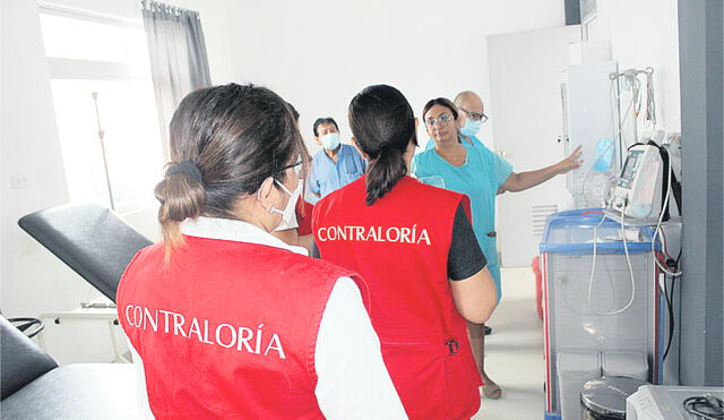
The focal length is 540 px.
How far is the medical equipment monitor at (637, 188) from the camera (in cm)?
181.4
